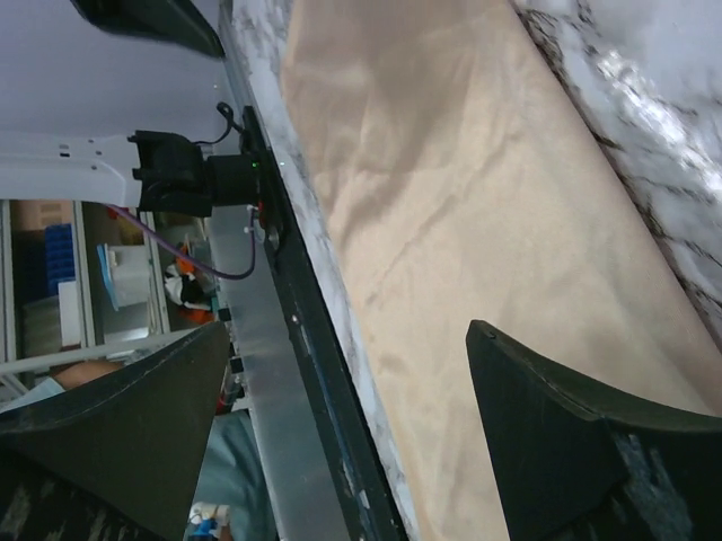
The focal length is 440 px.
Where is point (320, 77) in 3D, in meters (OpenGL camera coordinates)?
(-0.035, 0.160, -0.360)

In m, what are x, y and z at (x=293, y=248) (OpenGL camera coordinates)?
(-0.079, 0.027, -0.498)

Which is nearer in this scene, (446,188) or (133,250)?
(446,188)

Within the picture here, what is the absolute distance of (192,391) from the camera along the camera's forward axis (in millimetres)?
117

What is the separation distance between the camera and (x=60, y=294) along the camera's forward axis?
6.854 feet

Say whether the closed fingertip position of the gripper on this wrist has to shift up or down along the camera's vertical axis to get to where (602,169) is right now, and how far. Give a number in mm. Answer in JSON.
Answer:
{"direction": "up", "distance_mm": 57}

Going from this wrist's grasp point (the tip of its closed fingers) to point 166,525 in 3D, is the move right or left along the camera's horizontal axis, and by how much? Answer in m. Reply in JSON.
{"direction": "left", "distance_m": 0.040}

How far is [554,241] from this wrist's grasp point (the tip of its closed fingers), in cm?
9.6

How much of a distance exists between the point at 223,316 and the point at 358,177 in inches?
27.87

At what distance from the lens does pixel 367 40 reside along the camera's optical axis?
11.35 inches

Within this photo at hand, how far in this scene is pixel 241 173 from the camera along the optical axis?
1.723ft

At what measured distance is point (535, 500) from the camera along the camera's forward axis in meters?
0.091

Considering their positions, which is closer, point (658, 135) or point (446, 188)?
point (658, 135)

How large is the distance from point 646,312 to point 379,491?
0.312 m

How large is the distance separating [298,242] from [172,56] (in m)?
0.433

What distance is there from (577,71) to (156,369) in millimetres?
170

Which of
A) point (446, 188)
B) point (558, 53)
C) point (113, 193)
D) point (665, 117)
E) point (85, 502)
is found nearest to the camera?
point (85, 502)

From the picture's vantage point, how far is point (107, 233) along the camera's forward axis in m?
2.305

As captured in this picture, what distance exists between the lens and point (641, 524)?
0.199 feet

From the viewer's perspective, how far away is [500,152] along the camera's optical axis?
20.1cm

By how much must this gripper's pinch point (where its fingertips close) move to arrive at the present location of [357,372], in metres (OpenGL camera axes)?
(0.000, -0.068, -0.242)

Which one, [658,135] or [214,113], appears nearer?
[658,135]

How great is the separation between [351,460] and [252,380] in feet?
1.494

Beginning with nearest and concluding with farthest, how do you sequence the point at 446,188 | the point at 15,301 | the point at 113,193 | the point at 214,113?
the point at 446,188, the point at 113,193, the point at 214,113, the point at 15,301

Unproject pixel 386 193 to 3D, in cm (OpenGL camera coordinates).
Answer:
(1.5, 5.3, -29.7)

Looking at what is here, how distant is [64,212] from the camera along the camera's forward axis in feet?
7.604

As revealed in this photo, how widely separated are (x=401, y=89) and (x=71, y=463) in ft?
0.814
